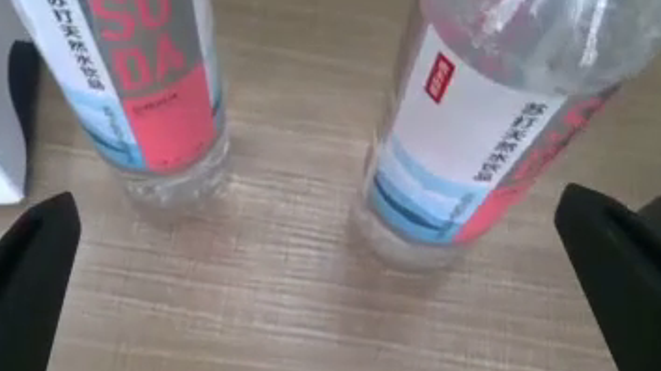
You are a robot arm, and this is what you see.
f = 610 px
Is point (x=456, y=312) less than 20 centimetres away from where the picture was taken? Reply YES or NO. NO
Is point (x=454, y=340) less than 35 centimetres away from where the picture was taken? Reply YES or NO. YES
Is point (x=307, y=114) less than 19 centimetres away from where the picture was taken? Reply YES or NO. NO
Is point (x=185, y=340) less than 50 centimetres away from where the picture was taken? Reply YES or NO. YES
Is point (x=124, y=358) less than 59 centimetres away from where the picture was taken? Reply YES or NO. YES
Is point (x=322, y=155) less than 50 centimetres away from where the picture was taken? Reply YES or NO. YES
